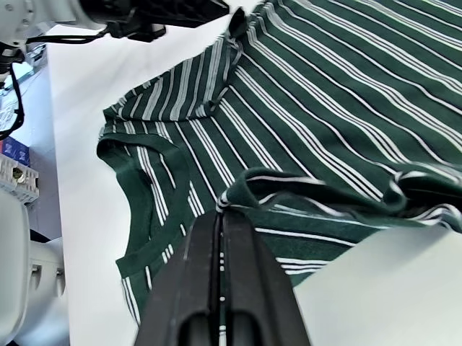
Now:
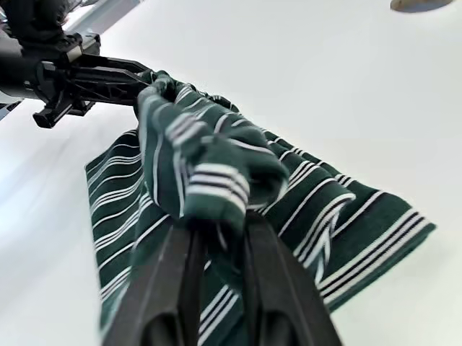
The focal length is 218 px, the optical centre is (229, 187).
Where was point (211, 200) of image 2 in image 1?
moved
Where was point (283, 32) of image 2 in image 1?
out of view
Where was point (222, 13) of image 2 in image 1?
out of view
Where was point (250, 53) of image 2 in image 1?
out of view
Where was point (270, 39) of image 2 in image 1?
out of view
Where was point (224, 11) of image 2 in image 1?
out of view
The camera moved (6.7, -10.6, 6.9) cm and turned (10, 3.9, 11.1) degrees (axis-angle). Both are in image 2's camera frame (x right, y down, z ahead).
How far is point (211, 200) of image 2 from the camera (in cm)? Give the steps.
In image 1: it moved, so can't triangulate
Depth ≈ 7.5 cm
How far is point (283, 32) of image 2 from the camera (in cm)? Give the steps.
In image 1: out of view, so can't triangulate
Depth ≈ 27.9 cm
